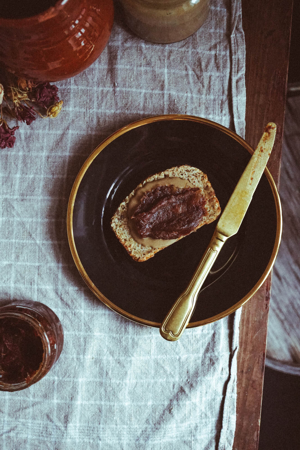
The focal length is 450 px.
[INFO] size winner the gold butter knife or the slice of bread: The gold butter knife
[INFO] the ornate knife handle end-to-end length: 105 millimetres
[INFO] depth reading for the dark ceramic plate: 410 millimetres
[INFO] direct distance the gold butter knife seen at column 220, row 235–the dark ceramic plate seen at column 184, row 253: 37 millimetres
